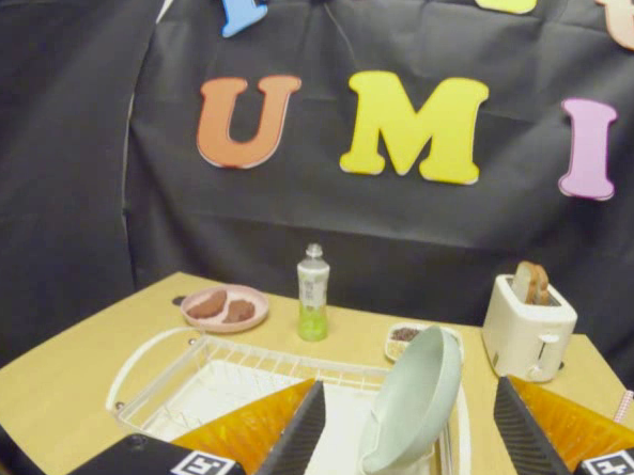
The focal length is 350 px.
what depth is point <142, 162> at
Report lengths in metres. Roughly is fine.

1.01m

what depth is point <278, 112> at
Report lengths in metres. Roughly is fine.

0.85m

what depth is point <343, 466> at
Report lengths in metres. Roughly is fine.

0.33m

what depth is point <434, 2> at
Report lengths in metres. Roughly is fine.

0.66m

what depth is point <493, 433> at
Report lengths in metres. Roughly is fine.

0.38m

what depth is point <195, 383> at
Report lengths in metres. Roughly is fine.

0.50m

